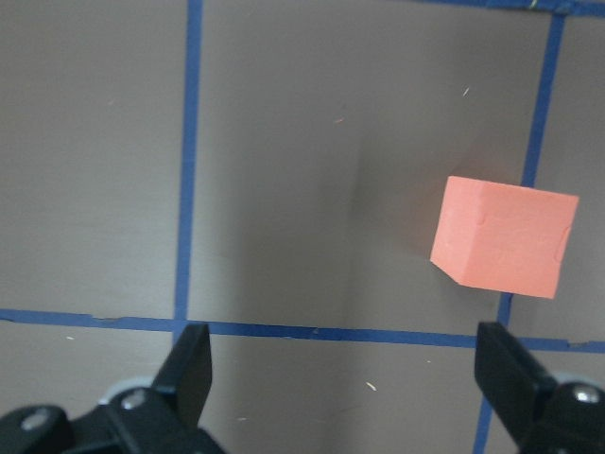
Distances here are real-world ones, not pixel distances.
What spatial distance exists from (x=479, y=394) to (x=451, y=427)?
0.113 feet

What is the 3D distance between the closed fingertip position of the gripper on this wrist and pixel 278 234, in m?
0.167

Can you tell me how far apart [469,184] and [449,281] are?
8.6 centimetres

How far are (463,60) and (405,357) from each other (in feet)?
0.717

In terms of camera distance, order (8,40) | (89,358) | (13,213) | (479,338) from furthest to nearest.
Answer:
(89,358), (13,213), (8,40), (479,338)

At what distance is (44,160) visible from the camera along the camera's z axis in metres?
0.306

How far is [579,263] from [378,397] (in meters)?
0.182

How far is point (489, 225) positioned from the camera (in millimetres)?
261

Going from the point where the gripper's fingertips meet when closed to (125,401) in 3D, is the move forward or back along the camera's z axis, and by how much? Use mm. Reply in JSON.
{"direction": "back", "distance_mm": 62}

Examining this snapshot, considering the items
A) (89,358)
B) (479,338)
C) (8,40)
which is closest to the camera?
(479,338)

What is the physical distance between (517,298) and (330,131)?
0.615ft

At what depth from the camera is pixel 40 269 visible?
12.58 inches

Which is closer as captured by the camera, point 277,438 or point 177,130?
point 177,130

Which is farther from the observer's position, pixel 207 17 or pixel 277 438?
pixel 277 438

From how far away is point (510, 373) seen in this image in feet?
0.387

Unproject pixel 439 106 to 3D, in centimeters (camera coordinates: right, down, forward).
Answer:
(8.9, -8.2, 30.5)

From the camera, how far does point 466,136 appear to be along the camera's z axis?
0.309 metres

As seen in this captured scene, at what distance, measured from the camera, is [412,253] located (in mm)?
324

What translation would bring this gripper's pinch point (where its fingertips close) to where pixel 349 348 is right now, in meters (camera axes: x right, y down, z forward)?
(0.018, 0.055, 0.177)

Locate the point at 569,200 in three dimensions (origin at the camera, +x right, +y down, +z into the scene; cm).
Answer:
(15.2, -1.5, 25.9)

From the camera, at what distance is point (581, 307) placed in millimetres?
335

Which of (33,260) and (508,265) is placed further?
(33,260)

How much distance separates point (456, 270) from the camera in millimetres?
277

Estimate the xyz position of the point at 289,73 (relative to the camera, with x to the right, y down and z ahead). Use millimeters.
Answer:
(-14, -103, 299)

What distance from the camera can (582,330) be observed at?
338 millimetres

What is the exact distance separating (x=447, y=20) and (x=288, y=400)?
0.976 feet

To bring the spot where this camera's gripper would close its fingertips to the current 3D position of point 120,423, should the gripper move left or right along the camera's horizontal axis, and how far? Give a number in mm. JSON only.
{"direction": "left", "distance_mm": 51}
